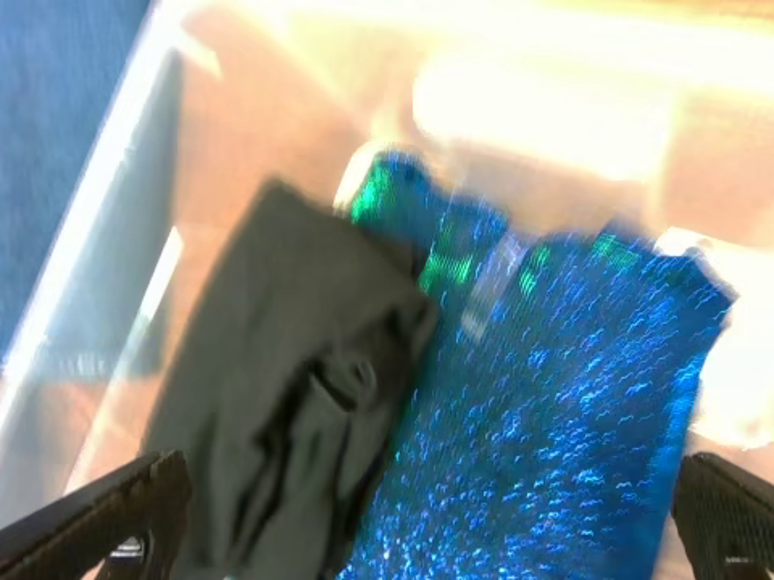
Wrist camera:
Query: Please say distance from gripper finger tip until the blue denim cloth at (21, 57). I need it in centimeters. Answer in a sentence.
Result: The separation between the fingertips and the blue denim cloth at (21, 57) measures 41.7 cm.
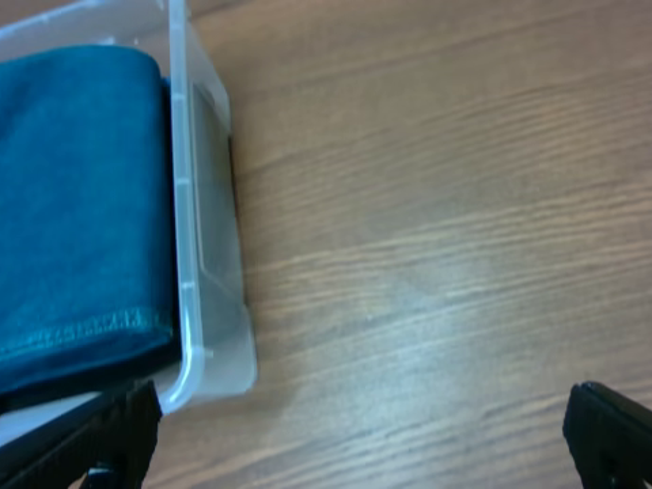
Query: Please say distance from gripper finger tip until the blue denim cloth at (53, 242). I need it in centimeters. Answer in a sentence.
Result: The separation between the fingertips and the blue denim cloth at (53, 242) measures 32.7 cm.
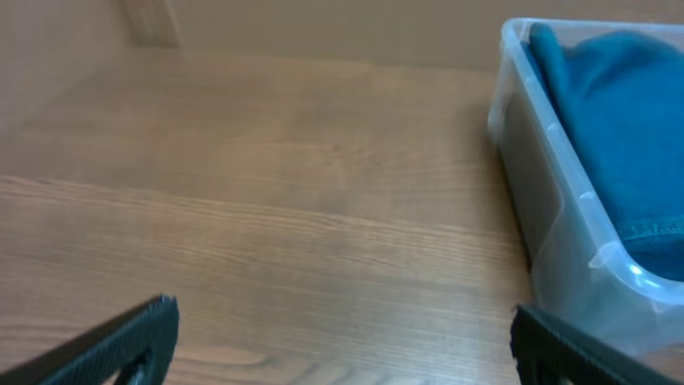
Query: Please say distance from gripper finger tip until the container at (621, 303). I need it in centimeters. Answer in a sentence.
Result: The separation between the fingertips and the container at (621, 303) measures 22.3 cm.
